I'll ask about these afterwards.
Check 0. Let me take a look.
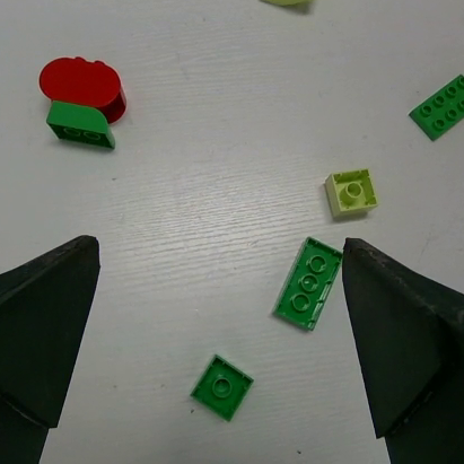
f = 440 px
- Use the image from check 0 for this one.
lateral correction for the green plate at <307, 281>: 6 centimeters to the right.
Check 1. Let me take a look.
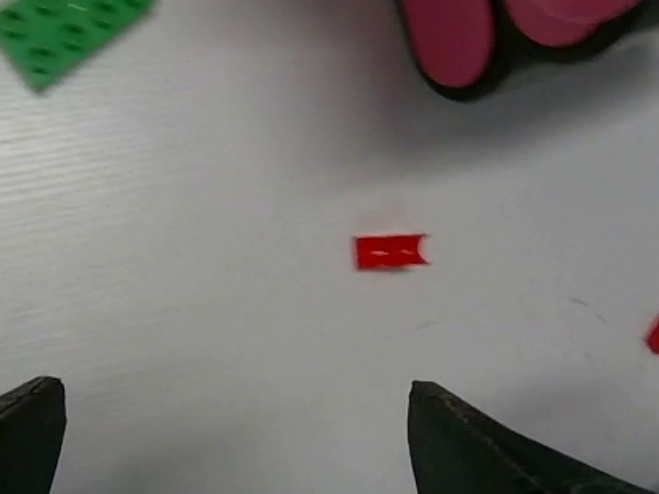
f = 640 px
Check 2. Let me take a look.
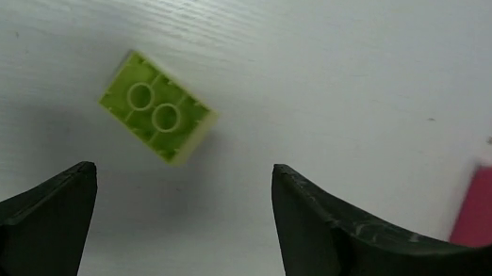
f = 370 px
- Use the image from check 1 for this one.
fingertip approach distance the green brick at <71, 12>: 18 centimeters.
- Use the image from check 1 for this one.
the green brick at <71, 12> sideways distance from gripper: 7 centimeters to the left.
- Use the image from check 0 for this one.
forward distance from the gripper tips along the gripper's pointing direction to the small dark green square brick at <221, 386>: 1 centimeter.
